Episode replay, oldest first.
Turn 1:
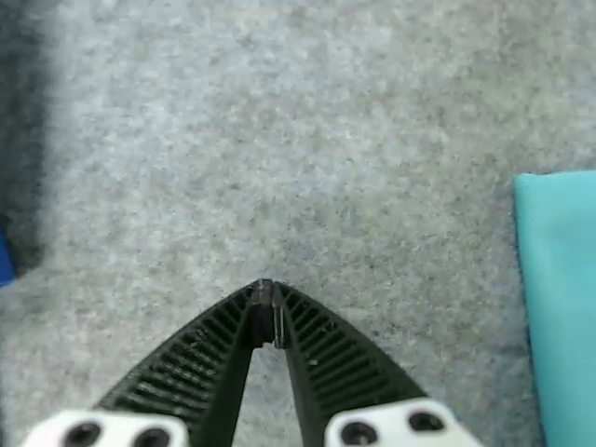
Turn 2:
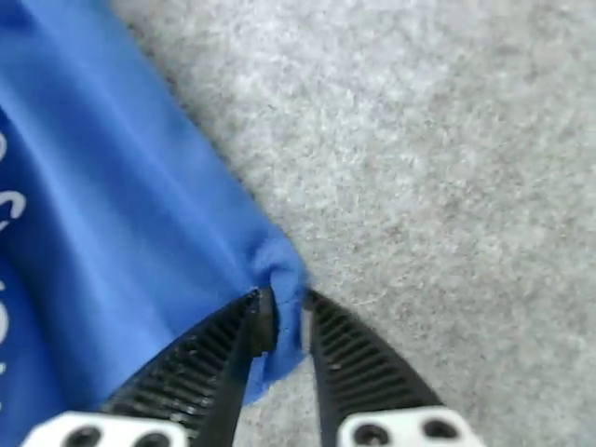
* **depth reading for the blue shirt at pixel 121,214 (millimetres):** 113
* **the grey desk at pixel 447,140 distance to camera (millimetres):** 115
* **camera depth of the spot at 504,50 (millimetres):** 112
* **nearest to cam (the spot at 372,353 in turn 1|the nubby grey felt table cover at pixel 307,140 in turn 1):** spot at 372,353 in turn 1
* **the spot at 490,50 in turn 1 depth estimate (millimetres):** 127
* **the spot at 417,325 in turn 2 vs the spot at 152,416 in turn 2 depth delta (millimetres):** 44
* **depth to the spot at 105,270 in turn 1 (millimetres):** 127
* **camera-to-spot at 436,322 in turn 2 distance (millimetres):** 123
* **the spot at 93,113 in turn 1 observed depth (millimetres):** 126
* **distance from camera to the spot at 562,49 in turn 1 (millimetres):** 128
